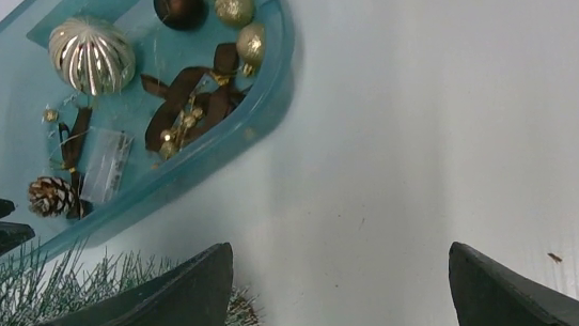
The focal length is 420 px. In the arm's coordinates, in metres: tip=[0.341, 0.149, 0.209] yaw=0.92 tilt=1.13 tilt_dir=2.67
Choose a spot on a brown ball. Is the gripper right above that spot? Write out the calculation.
Brown ball: at (180, 4)
Going straight down, the gripper lands at: (421, 271)
Offset right in the picture ≈ -0.211 m
Offset up in the picture ≈ 0.256 m
Picture right, in the arm's axes = (cos(yaw), sin(yaw)) = (cos(0.92), sin(0.92)) = (0.606, 0.796)
Picture up, in the arm's axes = (-sin(yaw), cos(yaw)) = (-0.796, 0.606)
Move = offset right * picture right + offset up * picture up = -0.211 * (0.606, 0.796) + 0.256 * (-0.796, 0.606) = (-0.332, -0.013) m
Goal = tip + move = (0.341, 0.149) + (-0.332, -0.013) = (0.009, 0.136) m
Distance to move = sqrt((-0.332)^2 + (-0.013)^2) = 0.332 m
Lined up (within 0.02 m)? 0.332 >= 0.02, so no
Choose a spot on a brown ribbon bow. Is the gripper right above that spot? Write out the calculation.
Brown ribbon bow: at (217, 104)
Going straight down, the gripper lands at: (421, 271)
Offset right in the picture ≈ -0.181 m
Offset up in the picture ≈ 0.159 m
Picture right, in the arm's axes = (cos(yaw), sin(yaw)) = (cos(0.92), sin(0.92)) = (0.606, 0.796)
Picture up, in the arm's axes = (-sin(yaw), cos(yaw)) = (-0.796, 0.606)
Move = offset right * picture right + offset up * picture up = -0.181 * (0.606, 0.796) + 0.159 * (-0.796, 0.606) = (-0.236, -0.048) m
Goal = tip + move = (0.341, 0.149) + (-0.236, -0.048) = (0.105, 0.101) m
Distance to move = sqrt((-0.236)^2 + (-0.048)^2) = 0.241 m
Lined up (within 0.02 m)? 0.241 >= 0.02, so no
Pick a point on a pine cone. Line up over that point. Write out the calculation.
Pine cone: at (53, 197)
Going straight down, the gripper lands at: (421, 271)
Offset right in the picture ≈ -0.369 m
Offset up in the picture ≈ 0.080 m
Picture right, in the arm's axes = (cos(yaw), sin(yaw)) = (cos(0.92), sin(0.92)) = (0.606, 0.796)
Picture up, in the arm's axes = (-sin(yaw), cos(yaw)) = (-0.796, 0.606)
Move = offset right * picture right + offset up * picture up = -0.369 * (0.606, 0.796) + 0.080 * (-0.796, 0.606) = (-0.287, -0.245) m
Goal = tip + move = (0.341, 0.149) + (-0.287, -0.245) = (0.054, -0.096) m
Distance to move = sqrt((-0.287)^2 + (-0.245)^2) = 0.377 m
Lined up before the move (within 0.02 m)? 0.377 >= 0.02, so no
